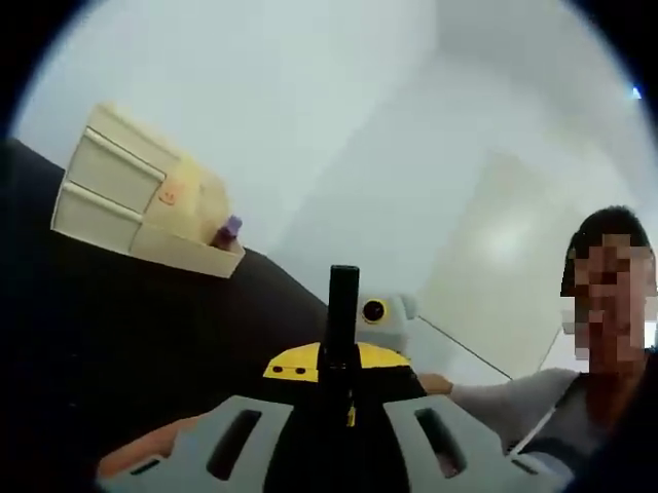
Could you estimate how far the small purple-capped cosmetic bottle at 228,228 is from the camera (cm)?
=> Somewhere near 36.1 centimeters.
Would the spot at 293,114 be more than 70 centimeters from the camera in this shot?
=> no
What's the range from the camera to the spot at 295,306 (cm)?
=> I'd estimate 51.5 centimeters.
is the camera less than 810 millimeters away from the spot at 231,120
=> yes
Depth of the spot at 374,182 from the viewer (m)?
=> That's 0.730 meters.
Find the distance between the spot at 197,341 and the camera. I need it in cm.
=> The camera is 18.3 centimeters from the spot at 197,341.
